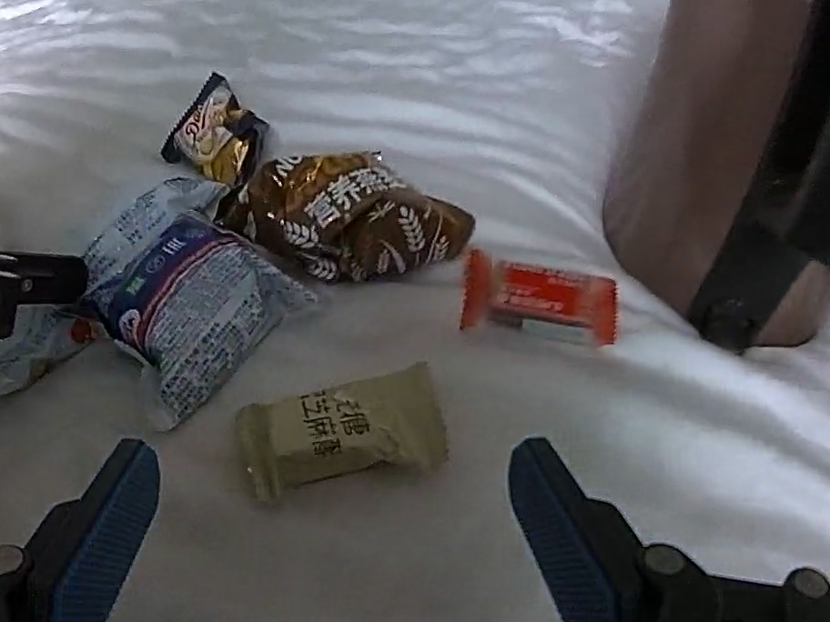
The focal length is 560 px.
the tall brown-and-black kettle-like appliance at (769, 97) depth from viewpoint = 6 inches.
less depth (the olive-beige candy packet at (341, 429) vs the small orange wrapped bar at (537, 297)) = The olive-beige candy packet.
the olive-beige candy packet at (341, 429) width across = 1 inch.
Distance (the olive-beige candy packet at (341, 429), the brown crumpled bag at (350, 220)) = 3 inches.
